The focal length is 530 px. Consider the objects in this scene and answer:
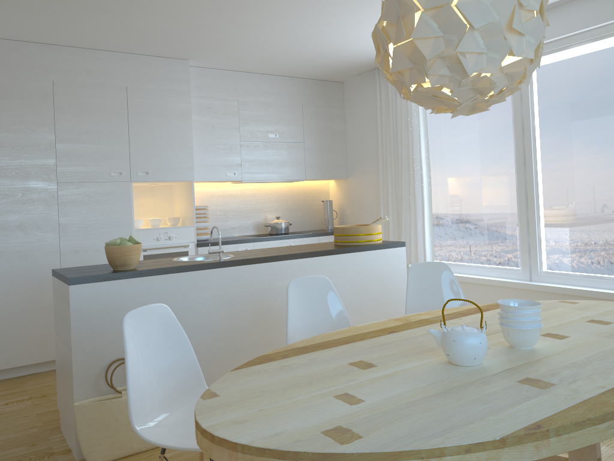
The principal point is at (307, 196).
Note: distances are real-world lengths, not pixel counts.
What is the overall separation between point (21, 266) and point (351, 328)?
3.13 meters

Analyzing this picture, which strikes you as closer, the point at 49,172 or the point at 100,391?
the point at 100,391

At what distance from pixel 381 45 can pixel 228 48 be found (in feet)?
9.93

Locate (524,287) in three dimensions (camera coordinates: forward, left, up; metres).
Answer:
(4.34, -1.78, -0.74)

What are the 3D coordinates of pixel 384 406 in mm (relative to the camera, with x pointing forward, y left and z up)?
(1421, -208, -561)

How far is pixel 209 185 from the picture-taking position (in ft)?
19.0

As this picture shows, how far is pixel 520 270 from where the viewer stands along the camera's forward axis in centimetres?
451

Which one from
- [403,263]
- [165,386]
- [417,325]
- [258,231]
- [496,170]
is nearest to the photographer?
[165,386]

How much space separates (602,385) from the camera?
150cm

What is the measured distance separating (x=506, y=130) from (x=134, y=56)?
337 centimetres

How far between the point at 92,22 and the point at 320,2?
1.71 meters

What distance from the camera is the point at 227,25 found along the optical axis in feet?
13.7

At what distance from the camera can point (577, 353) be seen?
1808 millimetres

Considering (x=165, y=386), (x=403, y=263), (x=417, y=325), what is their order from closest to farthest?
(x=165, y=386), (x=417, y=325), (x=403, y=263)

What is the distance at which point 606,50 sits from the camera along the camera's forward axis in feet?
12.7

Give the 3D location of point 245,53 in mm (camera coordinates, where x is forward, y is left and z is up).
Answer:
(4938, 572, 1337)

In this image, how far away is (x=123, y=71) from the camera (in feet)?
15.5

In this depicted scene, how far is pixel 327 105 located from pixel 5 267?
368 centimetres

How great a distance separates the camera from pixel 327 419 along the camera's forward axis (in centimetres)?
136

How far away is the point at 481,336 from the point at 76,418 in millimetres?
2084

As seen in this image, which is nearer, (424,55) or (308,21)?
(424,55)

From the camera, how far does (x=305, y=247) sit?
4.03 m

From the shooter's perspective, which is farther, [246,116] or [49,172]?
[246,116]
